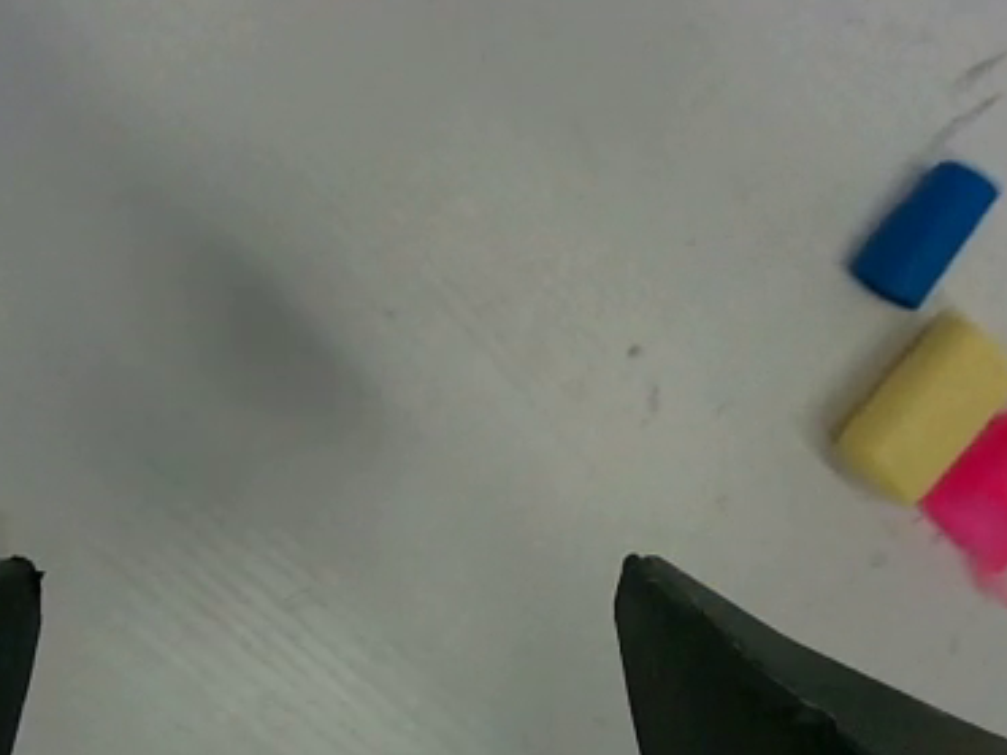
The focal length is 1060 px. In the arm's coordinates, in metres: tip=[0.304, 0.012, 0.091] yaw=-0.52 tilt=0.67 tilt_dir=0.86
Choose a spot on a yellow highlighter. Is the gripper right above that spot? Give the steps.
Yellow highlighter: at (951, 382)
Going straight down, the gripper lands at: (297, 459)
Gap right in the image ≈ 0.144 m
Gap up in the image ≈ 0.017 m
Image right, in the arm's axes = (cos(yaw), sin(yaw)) = (cos(-0.52), sin(-0.52)) = (0.868, -0.497)
Image up, in the arm's axes = (-sin(yaw), cos(yaw)) = (0.497, 0.868)
Move = gap right × image right + gap up × image up = 0.144 × (0.868, -0.497) + 0.017 × (0.497, 0.868) = (0.133, -0.057) m
Goal = tip + move = (0.304, 0.012) + (0.133, -0.057) = (0.437, -0.045) m
Distance to move = √(0.133² + (-0.057)²) = 0.145 m
Lined up (within 0.02 m)? 0.145 ≥ 0.02, so no
